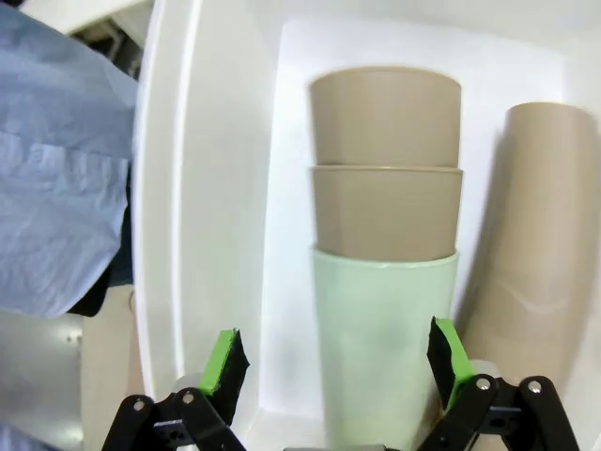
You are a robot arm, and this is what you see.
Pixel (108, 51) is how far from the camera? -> 2.001 m
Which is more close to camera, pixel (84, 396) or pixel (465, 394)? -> pixel (465, 394)
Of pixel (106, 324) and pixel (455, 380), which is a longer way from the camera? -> pixel (106, 324)
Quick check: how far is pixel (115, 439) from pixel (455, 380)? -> 0.104 m
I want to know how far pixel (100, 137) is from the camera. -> 0.413 m
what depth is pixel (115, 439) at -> 0.072 m
